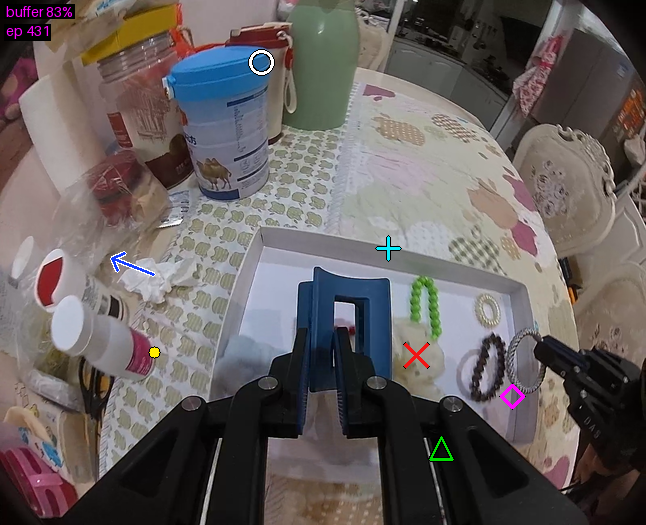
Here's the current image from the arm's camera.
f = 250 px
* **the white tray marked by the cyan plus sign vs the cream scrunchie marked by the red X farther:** The white tray.
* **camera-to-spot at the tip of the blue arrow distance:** 208 millimetres.
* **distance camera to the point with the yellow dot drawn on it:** 190 millimetres.
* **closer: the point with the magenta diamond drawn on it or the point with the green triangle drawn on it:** The point with the green triangle drawn on it.
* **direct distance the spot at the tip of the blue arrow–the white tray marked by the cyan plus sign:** 307 millimetres.
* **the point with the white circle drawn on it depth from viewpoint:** 162 millimetres.
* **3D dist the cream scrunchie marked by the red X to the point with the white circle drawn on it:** 296 millimetres.
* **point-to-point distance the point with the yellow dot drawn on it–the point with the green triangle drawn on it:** 242 millimetres.
